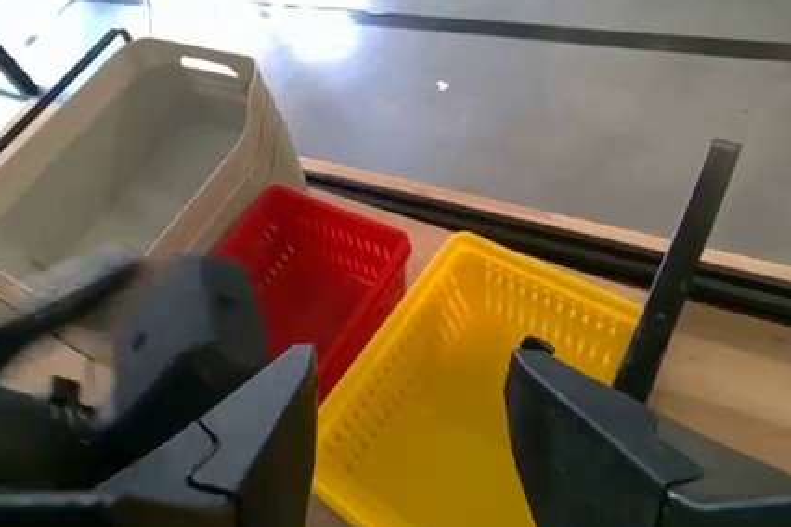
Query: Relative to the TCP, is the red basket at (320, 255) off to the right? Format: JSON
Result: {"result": false}
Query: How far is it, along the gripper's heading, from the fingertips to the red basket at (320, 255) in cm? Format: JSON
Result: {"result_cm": 31.1}
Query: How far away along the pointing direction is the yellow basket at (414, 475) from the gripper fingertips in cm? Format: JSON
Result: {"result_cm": 19.9}
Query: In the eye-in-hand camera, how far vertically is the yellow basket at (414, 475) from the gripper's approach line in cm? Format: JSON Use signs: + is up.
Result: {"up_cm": -19.0}
